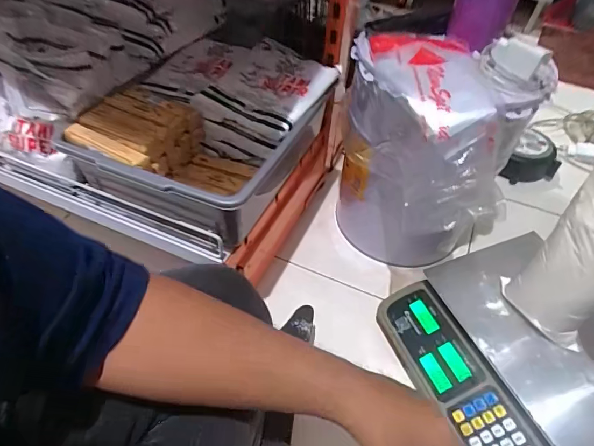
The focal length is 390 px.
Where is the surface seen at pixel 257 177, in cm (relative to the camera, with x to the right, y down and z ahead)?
(-4.8, -5.6, 47.8)

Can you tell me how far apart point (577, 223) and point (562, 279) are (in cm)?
7.6

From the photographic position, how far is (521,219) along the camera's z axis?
0.875 m

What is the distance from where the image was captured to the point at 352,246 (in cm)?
81.2

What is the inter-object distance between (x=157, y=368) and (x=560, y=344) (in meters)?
0.551

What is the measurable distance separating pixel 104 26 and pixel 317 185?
0.504m

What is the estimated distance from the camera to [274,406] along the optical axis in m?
0.368

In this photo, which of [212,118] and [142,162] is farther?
[212,118]

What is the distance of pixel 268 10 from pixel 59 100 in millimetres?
487

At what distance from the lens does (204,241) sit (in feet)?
1.849

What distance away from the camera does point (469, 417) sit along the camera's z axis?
541mm

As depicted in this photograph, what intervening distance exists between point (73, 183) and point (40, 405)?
35.6 cm

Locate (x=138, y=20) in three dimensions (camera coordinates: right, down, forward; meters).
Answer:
(-0.262, -0.333, 0.643)

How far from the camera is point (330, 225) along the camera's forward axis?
83.4 cm

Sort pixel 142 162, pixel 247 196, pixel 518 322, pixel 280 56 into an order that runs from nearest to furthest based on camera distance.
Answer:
pixel 247 196 < pixel 142 162 < pixel 518 322 < pixel 280 56

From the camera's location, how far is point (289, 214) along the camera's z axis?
763mm

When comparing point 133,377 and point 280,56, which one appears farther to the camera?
point 280,56

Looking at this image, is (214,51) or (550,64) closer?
(550,64)

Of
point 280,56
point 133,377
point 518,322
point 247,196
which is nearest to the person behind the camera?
point 133,377

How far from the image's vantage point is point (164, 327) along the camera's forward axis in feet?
1.147

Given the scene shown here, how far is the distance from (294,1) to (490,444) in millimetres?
847

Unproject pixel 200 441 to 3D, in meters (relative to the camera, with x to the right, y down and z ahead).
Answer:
(-0.098, 0.222, 0.397)

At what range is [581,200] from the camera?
0.489 metres
